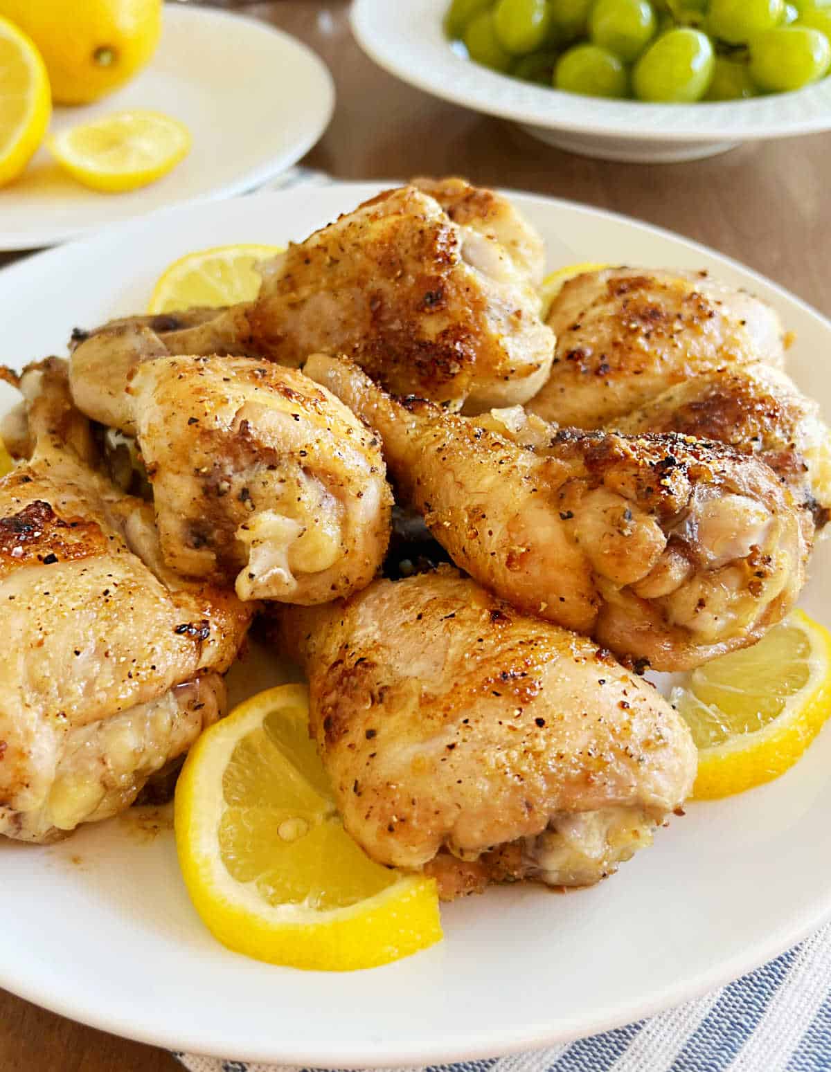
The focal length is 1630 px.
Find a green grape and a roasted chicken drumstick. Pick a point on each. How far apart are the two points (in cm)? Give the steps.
Green grape: at (676, 68), depth ~ 52.8 cm
Roasted chicken drumstick: at (596, 522), depth ~ 30.9 cm
Gap across the image ~ 15.8 cm
Depth gap = 52.8 - 30.9 = 21.9 cm
Straight-line distance = sqrt(gap across the image**2 + depth gap**2) = sqrt(15.8**2 + 21.9**2) = 27.0 cm
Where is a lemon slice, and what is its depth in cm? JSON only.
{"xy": [287, 850], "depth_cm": 30.0}
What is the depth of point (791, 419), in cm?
35.4
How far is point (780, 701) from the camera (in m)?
0.333
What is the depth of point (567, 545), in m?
0.312
